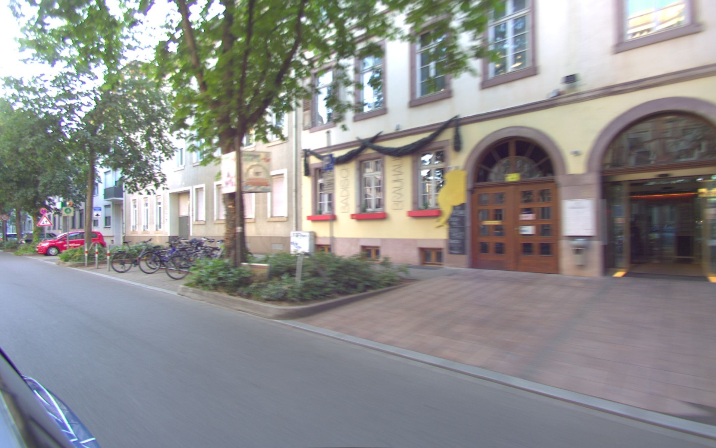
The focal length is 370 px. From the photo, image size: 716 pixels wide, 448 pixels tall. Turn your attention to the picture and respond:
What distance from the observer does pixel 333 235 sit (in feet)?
47.7

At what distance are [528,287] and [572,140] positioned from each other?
3.94 metres

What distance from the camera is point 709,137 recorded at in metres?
9.25

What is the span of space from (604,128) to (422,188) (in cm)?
510

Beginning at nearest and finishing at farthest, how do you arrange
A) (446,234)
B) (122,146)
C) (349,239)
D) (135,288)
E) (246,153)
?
(246,153) → (135,288) → (446,234) → (349,239) → (122,146)

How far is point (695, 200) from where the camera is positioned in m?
11.8

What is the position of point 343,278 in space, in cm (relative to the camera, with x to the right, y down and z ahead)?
(-19, 113, 771)

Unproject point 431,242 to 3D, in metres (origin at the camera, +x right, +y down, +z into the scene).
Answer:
(2.46, 0.61, 11.63)

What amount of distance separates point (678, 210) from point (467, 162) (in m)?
10.7

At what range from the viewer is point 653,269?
1041 centimetres

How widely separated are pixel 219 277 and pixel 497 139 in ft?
26.3

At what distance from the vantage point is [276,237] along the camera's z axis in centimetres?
1687

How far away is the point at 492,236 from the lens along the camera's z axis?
1293 cm

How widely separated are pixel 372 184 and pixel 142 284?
8.11 metres

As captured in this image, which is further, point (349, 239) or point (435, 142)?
point (349, 239)

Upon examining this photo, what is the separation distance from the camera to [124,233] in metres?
30.6

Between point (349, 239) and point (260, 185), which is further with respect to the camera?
point (349, 239)

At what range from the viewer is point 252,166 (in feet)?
26.3

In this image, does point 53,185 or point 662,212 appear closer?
point 662,212

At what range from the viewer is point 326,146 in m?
14.9

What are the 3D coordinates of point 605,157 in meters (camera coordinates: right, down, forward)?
(6.05, -1.51, 8.89)

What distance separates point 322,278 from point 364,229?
215 inches

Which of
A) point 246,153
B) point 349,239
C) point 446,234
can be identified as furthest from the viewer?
point 349,239
